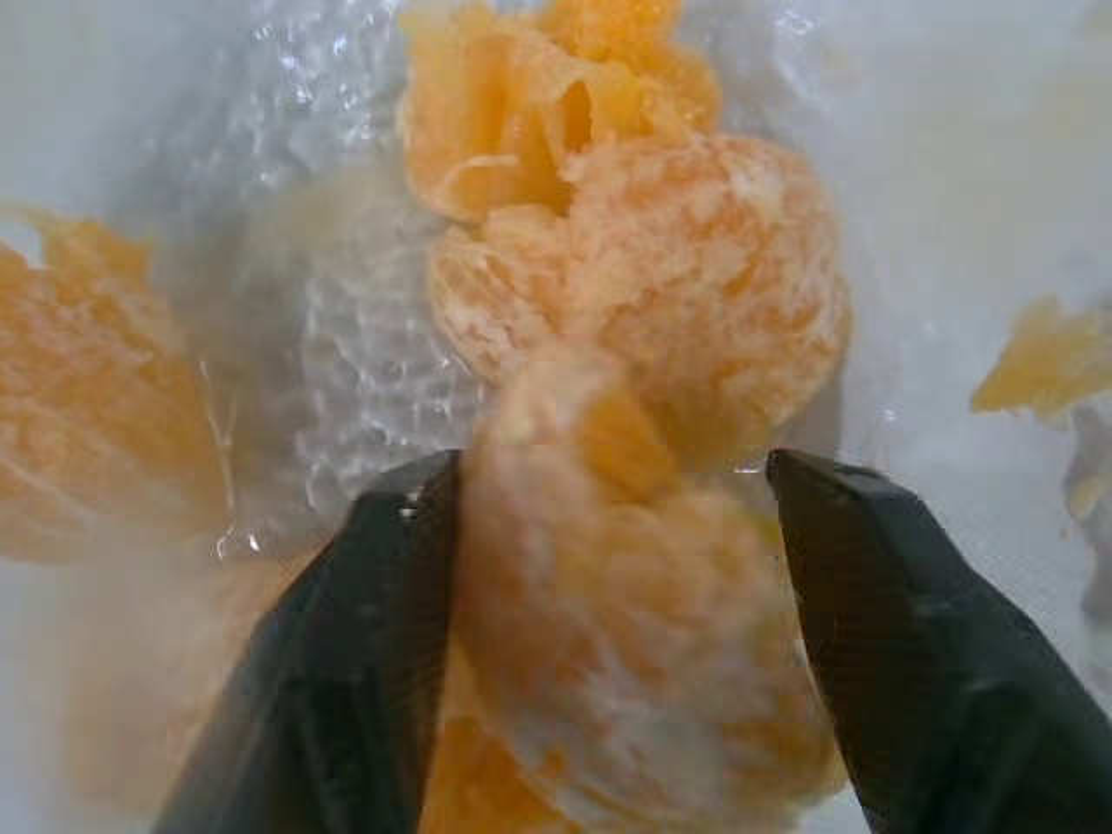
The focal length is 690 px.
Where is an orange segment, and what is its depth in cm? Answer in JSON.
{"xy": [628, 617], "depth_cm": 7.6}
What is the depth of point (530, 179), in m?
0.103
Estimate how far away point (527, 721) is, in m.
0.082
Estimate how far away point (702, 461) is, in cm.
10.5
